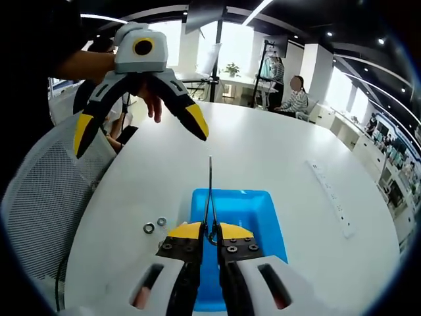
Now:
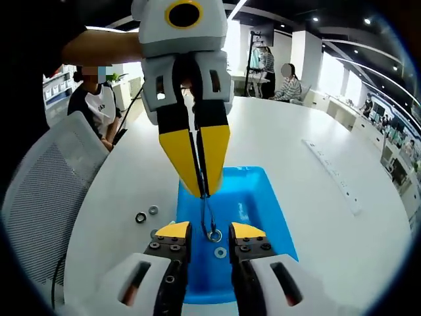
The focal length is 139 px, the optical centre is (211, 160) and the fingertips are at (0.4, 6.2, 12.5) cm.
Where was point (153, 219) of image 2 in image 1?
[161, 230]
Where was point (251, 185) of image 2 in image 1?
[255, 207]
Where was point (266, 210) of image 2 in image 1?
[266, 228]
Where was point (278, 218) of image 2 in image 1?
[276, 236]
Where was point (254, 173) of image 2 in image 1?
[259, 196]
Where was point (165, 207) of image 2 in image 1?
[173, 218]
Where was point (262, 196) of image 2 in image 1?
[264, 216]
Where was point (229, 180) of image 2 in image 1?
[233, 201]
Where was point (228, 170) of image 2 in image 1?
[235, 192]
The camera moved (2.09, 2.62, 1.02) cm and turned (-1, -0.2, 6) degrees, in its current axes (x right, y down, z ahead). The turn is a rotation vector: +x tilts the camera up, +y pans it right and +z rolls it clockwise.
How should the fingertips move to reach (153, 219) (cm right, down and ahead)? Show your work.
Same point in image 1: (161, 230)
Lens distortion: too large to triangulate
Depth by eye ≈ 18.3 cm
Right of the camera ≈ -8.8 cm
Down from the camera ≈ 8.8 cm
From the fingertips = (right, down, depth) − fingertips = (-8.8, 8.8, 18.3) − (0.4, 6.2, 12.5) = (-9.2, 2.6, 5.8) cm
Would the fingertips close on that exact spot? no
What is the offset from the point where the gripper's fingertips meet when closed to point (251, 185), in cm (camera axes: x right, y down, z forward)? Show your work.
Same point in image 1: (255, 207)
Lens distortion: too large to triangulate
Depth by eye ≈ 21.3 cm
Right of the camera ≈ 6.3 cm
Down from the camera ≈ 4.0 cm
From the fingertips = (right, down, depth) − fingertips = (6.3, 4.0, 21.3) − (0.4, 6.2, 12.5) = (5.9, -2.2, 8.8) cm
Would the fingertips close on that exact spot? no
